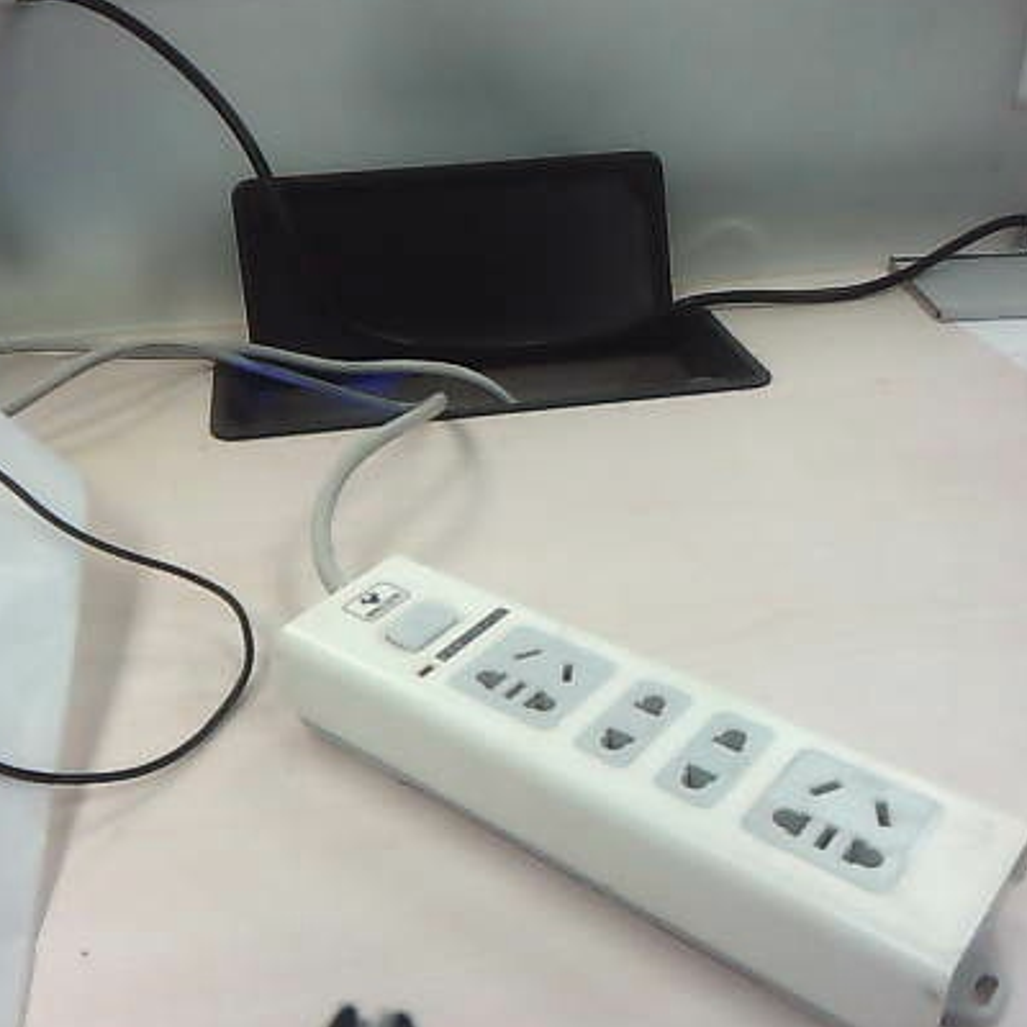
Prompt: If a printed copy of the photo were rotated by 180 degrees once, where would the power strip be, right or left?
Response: Left

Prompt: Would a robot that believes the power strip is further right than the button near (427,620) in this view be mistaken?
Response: No

